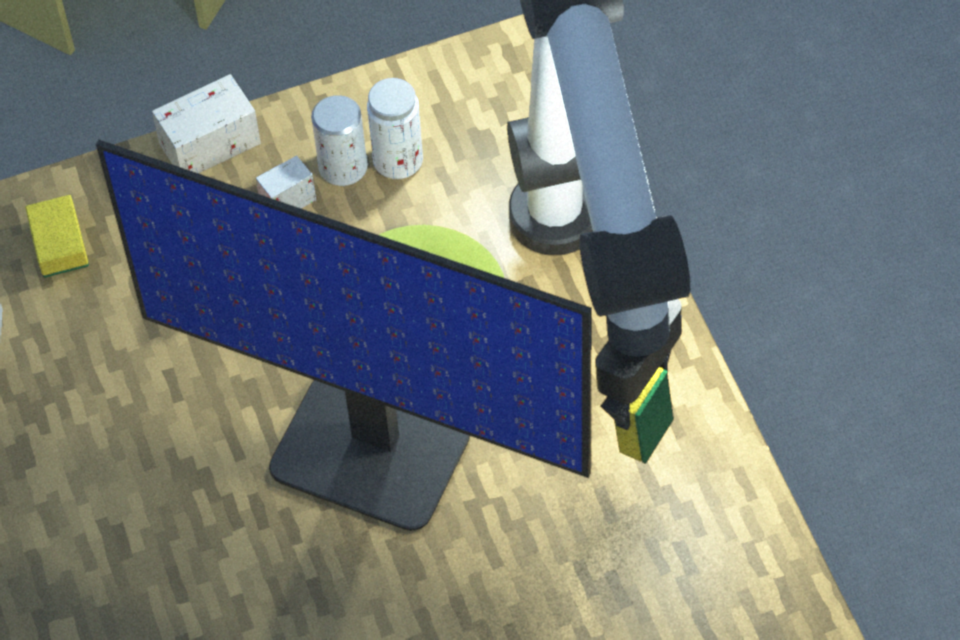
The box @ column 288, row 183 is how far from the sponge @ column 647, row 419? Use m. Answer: 0.66 meters
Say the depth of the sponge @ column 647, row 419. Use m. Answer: 3.07 meters
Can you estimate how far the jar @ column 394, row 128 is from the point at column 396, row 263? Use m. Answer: 0.58 meters
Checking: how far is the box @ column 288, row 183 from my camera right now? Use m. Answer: 3.46 meters
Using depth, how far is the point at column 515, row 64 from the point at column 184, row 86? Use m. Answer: 1.13 meters
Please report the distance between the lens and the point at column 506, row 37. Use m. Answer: 3.65 meters
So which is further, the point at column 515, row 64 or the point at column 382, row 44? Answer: the point at column 382, row 44
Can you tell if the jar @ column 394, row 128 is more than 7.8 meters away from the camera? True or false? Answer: false
